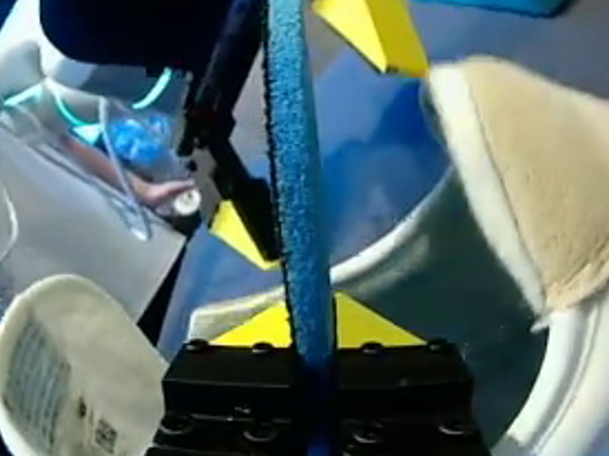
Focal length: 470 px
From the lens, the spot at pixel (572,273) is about 6.1 cm away.
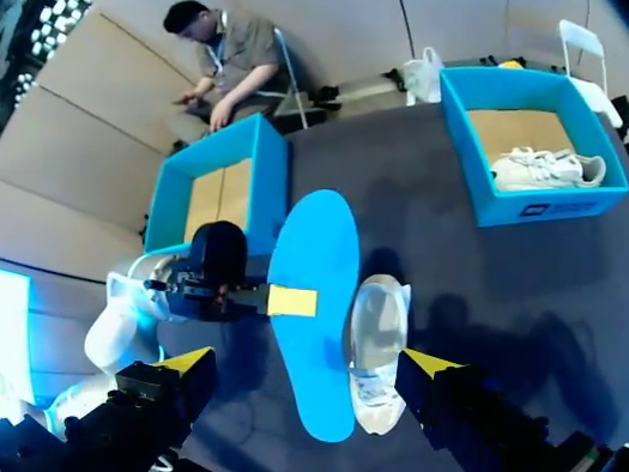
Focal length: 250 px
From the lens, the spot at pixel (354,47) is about 126.2 cm away.
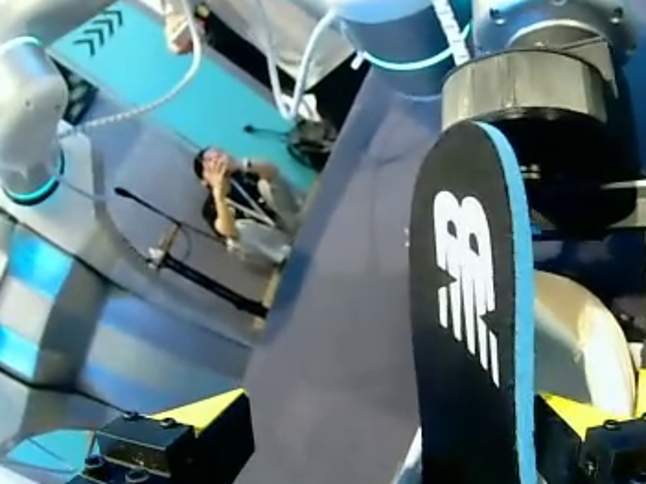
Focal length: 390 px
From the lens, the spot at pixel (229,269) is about 232.1 cm away.
